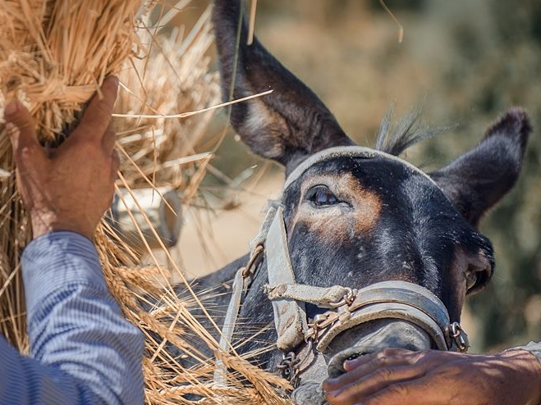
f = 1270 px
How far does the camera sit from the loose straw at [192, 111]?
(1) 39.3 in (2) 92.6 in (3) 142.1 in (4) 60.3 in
4

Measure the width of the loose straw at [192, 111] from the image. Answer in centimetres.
0.4 cm

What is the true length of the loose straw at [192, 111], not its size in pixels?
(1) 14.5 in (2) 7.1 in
2

